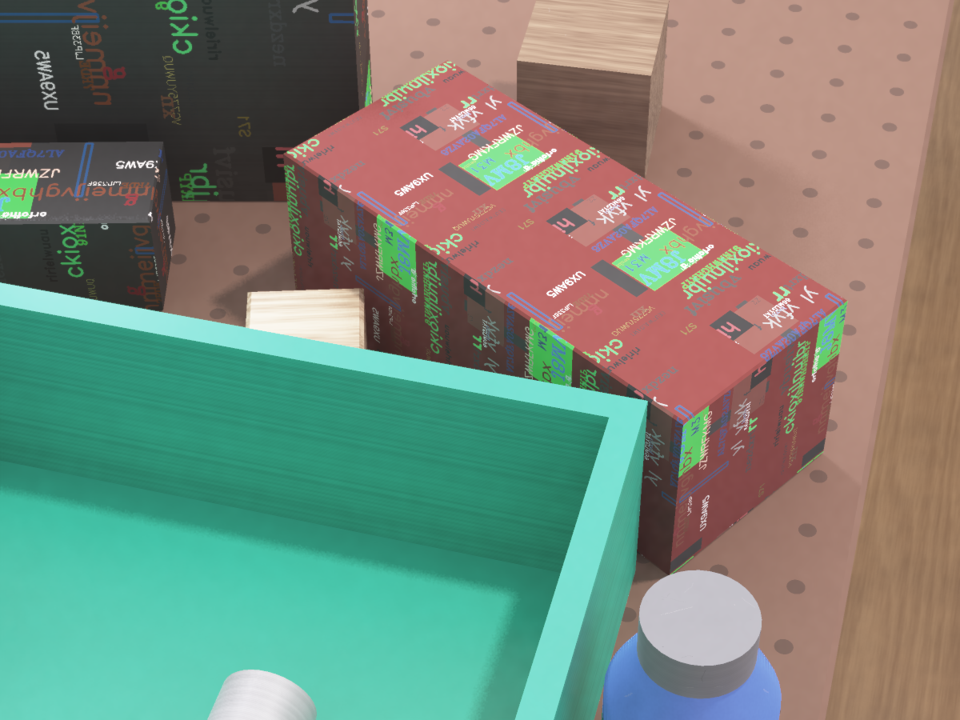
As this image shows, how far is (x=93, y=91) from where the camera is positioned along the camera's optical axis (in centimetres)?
73.4

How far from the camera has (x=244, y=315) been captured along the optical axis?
28.48 inches

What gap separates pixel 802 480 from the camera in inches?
26.16

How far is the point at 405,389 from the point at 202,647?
101 millimetres

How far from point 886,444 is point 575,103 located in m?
0.816

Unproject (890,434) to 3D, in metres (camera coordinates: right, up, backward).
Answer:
(0.306, -0.056, -1.520)

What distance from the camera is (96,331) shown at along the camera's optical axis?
0.613 m

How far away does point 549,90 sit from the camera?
0.756 m

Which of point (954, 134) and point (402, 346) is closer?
point (402, 346)

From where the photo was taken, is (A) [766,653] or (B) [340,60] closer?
(A) [766,653]

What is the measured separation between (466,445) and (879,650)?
2.736 feet

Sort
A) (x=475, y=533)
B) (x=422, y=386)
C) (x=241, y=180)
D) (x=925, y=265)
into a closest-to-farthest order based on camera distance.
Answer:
(x=422, y=386) < (x=475, y=533) < (x=241, y=180) < (x=925, y=265)

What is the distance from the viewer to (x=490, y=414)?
1.944ft

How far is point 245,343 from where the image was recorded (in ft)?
1.980

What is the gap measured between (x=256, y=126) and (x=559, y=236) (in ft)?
0.496

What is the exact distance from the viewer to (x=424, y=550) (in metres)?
0.640

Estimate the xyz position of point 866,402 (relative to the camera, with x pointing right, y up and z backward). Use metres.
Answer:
(0.131, -0.014, -0.690)

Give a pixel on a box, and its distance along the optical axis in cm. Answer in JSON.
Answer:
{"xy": [572, 290], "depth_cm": 62.9}
